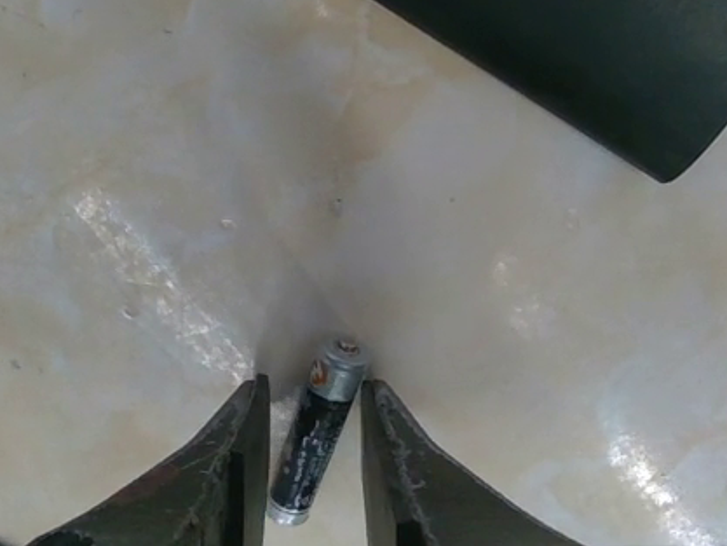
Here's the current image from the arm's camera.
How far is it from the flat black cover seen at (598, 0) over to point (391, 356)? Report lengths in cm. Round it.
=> 7 cm.
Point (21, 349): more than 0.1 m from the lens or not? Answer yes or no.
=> Yes.
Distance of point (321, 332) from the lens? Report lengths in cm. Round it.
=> 14 cm.
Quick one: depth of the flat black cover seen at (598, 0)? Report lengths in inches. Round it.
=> 4 in.
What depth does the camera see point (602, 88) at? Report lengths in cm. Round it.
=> 12 cm.
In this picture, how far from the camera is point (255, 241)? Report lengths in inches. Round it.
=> 5 in.
